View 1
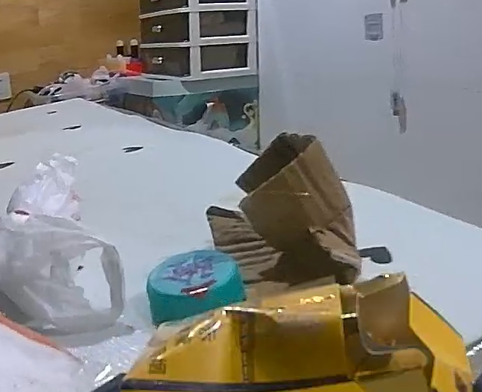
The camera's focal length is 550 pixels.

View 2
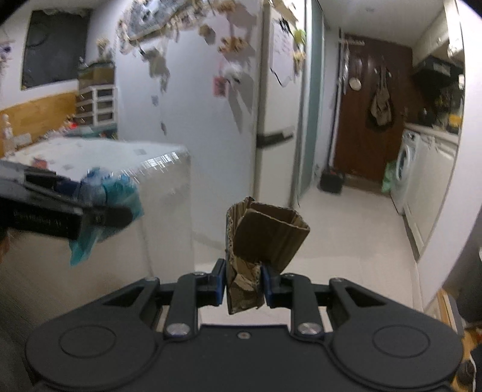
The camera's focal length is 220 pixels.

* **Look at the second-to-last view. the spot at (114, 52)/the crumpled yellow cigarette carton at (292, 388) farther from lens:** the spot at (114, 52)
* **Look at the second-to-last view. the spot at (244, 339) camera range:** 12.7 cm
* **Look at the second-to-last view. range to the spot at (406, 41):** 106.3 cm
